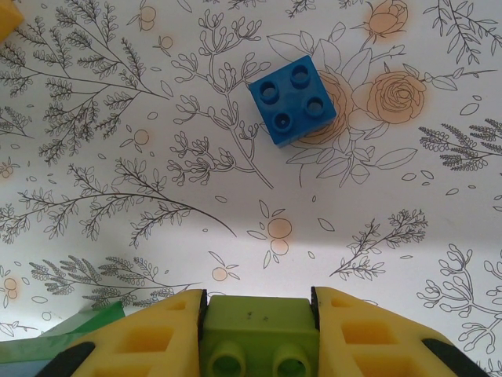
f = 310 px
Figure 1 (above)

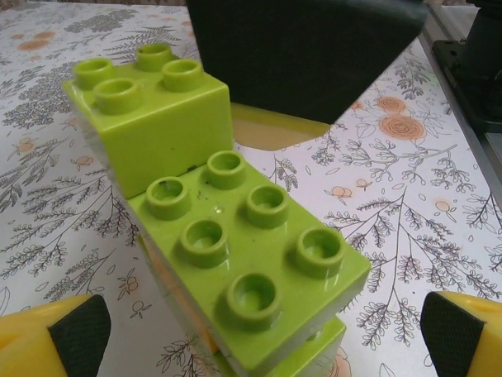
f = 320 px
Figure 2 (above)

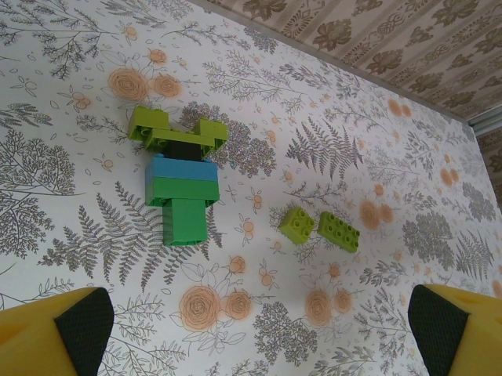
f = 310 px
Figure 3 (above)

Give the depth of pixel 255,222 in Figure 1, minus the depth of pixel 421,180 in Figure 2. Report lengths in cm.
-6.6 cm
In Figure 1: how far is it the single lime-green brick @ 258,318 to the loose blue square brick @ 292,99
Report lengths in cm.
Around 9.9 cm
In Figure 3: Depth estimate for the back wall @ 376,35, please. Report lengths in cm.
Around 53.3 cm
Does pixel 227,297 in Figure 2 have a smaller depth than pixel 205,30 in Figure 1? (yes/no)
Yes
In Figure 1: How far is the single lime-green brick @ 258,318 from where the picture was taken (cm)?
Around 8.1 cm
